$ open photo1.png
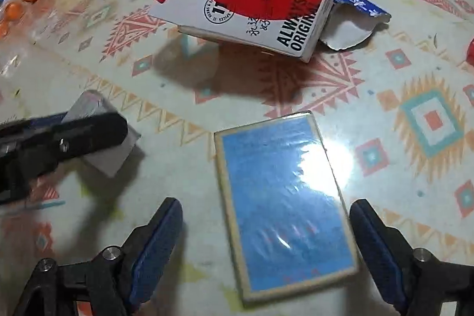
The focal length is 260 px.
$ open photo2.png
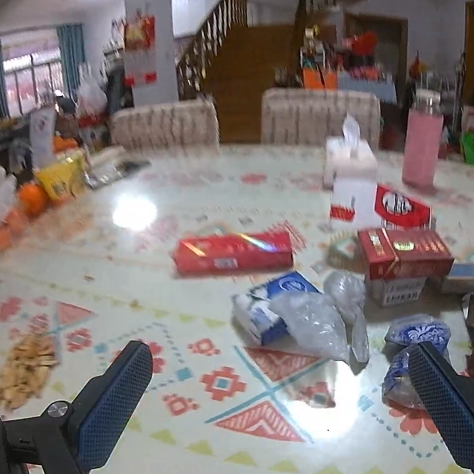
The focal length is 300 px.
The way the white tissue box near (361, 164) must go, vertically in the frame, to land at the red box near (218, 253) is down.
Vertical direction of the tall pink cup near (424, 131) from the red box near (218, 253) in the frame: up
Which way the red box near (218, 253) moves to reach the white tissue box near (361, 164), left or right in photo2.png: right.
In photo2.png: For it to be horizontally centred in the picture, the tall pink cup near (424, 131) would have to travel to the left.
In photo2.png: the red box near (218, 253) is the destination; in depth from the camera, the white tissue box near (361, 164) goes closer
